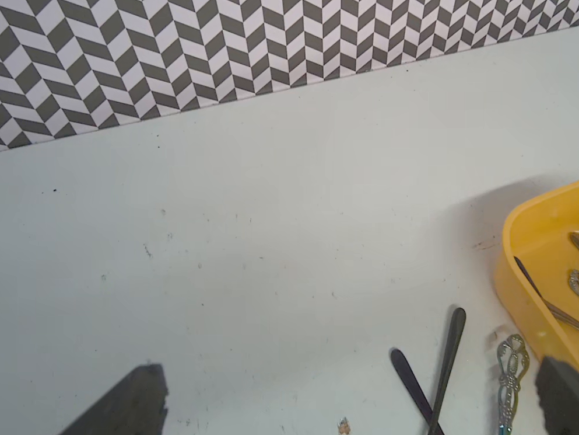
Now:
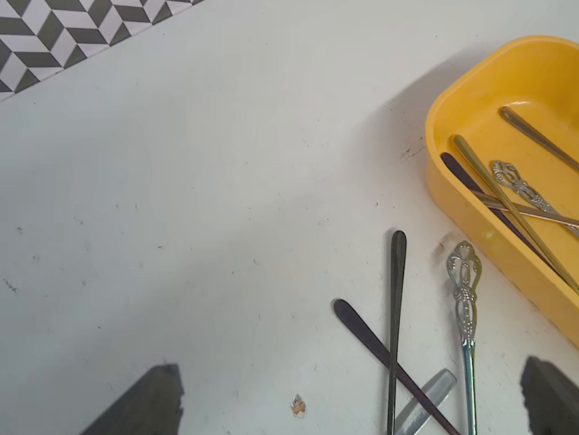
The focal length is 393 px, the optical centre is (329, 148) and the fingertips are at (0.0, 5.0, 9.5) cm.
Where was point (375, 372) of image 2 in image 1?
[416, 424]
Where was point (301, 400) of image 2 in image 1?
[347, 423]
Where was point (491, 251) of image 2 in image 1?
[541, 350]
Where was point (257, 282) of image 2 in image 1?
[330, 311]
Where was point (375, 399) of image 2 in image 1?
out of view
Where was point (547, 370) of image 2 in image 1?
[565, 371]
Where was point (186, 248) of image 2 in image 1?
[280, 264]
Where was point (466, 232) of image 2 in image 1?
[520, 328]
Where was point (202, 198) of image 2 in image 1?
[299, 229]
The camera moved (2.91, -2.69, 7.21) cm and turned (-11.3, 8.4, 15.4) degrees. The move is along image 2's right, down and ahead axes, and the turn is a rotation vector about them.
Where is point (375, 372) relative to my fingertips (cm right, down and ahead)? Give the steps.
Same point in image 1: (416, 424)
Lens distortion: small
Corrected for the turn = (416, 424) rotated by (11.3, -8.4, -15.4) degrees = (403, 295)
Parallax in y = 295 − 372 = -77 px
Pixels from centre = 295 − 148 = 147 px
Depth = (focal length × move down − pixels from centre × move ahead) ÷ parallax = (393 × (-2.69) − 147 × 7.21) ÷ (-77) = (-1057.17 − 1059.87) ÷ (-77) = -2117.04 ÷ (-77) = 27.5 cm
Right of the camera ≈ 3.1 cm
Down from the camera ≈ 14.6 cm
Offset = (right, down, depth) − fingertips = (3.1, 14.6, 27.5) − (0.0, 5.0, 9.5) = (3.1, 9.6, 18.0) cm
If I closed now, would that point be between the fingertips? no
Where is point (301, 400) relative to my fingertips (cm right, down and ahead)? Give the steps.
Same point in image 1: (347, 423)
Lens distortion: small
Corrected for the turn = (347, 423) rotated by (11.3, -8.4, -15.4) degrees = (346, 314)
Parallax in y = 314 − 400 = -86 px
Pixels from centre = 314 − 148 = 166 px
Depth = (focal length × move down − pixels from centre × move ahead) ÷ parallax = (393 × (-2.69) − 166 × 7.21) ÷ (-86) = (-1057.17 − 1196.86) ÷ (-86) = -2254.03 ÷ (-86) = 26.2 cm
Right of the camera ≈ -2.0 cm
Down from the camera ≈ 15.6 cm
Offset = (right, down, depth) − fingertips = (-2.0, 15.6, 26.2) − (0.0, 5.0, 9.5) = (-2.0, 10.6, 16.7) cm
If I closed now, would that point be between the fingertips? no
